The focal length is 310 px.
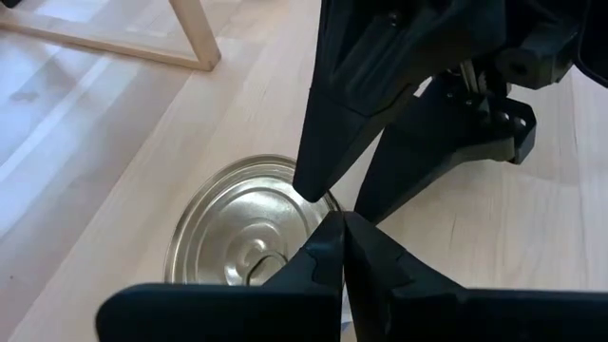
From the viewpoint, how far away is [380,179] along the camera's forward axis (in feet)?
0.537

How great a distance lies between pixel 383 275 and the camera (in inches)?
2.46

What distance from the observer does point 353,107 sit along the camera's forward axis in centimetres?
11.2

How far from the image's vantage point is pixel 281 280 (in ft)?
0.199

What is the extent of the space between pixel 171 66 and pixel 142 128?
0.066 m

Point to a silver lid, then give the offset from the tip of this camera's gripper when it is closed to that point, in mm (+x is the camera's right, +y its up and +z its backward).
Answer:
(237, 223), offset (-45, -6, -47)

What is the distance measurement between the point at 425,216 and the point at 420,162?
0.131 feet

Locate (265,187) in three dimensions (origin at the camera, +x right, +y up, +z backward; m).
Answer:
(-0.021, -0.007, -0.155)

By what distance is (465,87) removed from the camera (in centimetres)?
15.4

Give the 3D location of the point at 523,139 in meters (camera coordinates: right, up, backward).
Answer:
(0.114, 0.018, -0.160)

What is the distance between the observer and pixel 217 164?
0.206m

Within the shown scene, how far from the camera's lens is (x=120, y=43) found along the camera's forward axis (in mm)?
269

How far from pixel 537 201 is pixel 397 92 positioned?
0.136 m

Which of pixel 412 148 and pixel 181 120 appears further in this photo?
pixel 181 120

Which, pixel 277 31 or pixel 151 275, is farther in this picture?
pixel 277 31

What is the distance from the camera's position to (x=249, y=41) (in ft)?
0.874

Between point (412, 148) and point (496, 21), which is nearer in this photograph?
point (496, 21)

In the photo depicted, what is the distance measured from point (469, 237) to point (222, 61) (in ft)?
0.735
